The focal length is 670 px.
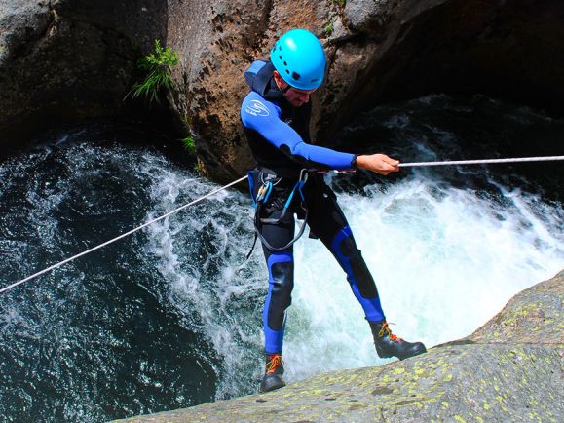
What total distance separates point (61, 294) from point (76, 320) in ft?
1.08

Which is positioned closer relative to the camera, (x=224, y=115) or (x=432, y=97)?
(x=224, y=115)

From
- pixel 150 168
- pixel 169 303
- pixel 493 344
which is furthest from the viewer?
pixel 150 168

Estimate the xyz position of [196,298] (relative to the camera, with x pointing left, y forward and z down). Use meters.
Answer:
(0.75, 5.74, 0.76)

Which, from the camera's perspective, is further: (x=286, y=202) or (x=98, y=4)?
(x=98, y=4)

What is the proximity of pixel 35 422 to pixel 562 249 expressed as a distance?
488 cm

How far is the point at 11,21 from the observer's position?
651 cm

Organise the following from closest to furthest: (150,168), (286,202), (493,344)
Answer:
(493,344) → (286,202) → (150,168)

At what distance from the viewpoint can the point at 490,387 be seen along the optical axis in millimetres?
3237

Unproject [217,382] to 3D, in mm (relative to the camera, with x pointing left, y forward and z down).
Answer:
(494, 5075, 1310)

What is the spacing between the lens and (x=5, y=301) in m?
5.52

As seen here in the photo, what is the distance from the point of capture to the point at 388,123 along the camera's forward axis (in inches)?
311

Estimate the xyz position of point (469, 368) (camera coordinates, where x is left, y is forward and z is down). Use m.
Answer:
(-0.90, 3.31, 0.76)

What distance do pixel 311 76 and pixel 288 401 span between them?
1.90 meters

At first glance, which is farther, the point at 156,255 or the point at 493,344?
the point at 156,255

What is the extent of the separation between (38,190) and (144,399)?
2.81m

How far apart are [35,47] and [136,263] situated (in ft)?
8.56

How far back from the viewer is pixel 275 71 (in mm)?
4171

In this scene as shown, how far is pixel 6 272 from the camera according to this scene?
19.1 feet

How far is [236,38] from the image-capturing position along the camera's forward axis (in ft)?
20.0

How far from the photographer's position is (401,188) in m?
7.03

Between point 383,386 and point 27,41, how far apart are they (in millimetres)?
5213

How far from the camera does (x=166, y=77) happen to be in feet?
22.4
